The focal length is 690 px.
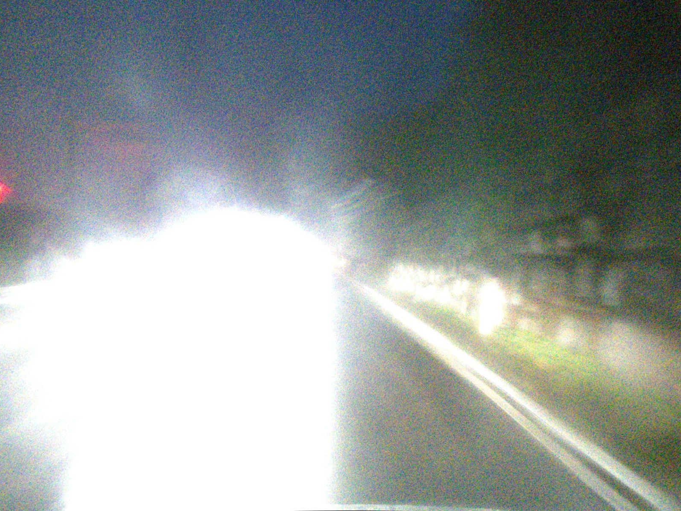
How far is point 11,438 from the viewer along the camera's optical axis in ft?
18.6

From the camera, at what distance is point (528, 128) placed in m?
23.8

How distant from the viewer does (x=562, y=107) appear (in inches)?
908

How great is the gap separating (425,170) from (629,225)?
41.6 metres

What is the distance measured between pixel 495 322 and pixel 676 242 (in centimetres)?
606

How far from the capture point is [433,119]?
57512 mm

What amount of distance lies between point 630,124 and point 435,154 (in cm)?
4052

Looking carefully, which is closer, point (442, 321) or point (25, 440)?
point (25, 440)

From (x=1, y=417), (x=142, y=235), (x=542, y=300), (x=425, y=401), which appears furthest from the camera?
(x=142, y=235)

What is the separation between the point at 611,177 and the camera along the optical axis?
850cm

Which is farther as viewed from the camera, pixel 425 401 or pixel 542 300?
pixel 542 300

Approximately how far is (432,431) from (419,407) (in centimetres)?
83

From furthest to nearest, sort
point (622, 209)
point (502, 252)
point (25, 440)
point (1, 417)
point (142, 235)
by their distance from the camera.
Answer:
point (142, 235) > point (502, 252) > point (622, 209) > point (1, 417) > point (25, 440)

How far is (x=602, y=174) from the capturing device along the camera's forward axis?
8.77 metres

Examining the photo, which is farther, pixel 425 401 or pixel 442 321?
pixel 442 321

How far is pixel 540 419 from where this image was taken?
6407mm

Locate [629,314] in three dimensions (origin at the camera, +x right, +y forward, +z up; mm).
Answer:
(3161, 7479, -608)

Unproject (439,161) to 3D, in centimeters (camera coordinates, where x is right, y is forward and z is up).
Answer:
(697, 4813, 631)

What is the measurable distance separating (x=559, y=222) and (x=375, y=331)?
4.56 m

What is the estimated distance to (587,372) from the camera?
25.4 feet

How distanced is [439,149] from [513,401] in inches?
1661

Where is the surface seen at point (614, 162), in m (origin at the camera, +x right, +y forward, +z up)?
(3.41, 8.50, 1.10)

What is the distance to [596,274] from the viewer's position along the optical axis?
8.41 metres
